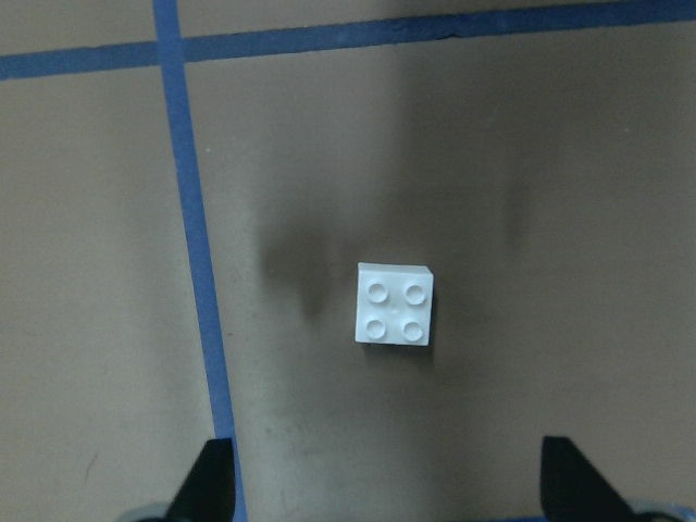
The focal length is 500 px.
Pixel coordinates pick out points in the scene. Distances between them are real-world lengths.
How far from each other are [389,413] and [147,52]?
19.5 cm

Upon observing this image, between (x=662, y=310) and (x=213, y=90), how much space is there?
0.23 meters

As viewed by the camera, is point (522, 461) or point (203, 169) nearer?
point (203, 169)

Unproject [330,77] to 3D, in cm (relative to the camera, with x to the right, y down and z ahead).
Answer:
(-0.9, -7.9, 21.4)

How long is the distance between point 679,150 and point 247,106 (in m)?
0.19

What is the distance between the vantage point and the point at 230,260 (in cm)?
22.9

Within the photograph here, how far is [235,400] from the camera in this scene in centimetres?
24.1

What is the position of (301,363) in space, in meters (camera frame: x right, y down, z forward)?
(-0.023, 0.048, 0.238)

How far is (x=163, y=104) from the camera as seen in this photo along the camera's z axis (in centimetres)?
21.6

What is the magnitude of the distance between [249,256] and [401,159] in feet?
0.26

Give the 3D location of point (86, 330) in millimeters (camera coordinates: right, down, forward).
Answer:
(-123, 31, 234)

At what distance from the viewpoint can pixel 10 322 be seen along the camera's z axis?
0.766 ft

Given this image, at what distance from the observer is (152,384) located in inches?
9.42

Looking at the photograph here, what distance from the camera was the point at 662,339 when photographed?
0.774 feet

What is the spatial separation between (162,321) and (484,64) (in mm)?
183

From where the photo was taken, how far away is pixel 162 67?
213mm

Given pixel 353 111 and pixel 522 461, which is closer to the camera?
pixel 353 111

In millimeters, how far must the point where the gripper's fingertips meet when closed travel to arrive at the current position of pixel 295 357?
88

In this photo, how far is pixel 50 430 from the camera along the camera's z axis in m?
0.24

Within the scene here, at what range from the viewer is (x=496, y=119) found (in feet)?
0.71

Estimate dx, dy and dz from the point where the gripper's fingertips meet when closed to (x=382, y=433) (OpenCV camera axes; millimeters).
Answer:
(3, 25, 84)

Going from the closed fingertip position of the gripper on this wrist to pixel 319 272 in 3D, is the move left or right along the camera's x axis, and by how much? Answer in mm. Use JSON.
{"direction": "left", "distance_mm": 27}

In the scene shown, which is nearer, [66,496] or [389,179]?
[389,179]

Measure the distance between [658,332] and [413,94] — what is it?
6.22 inches

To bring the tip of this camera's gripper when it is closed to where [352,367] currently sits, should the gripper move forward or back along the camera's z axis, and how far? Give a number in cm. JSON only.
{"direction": "forward", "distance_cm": 7.9}
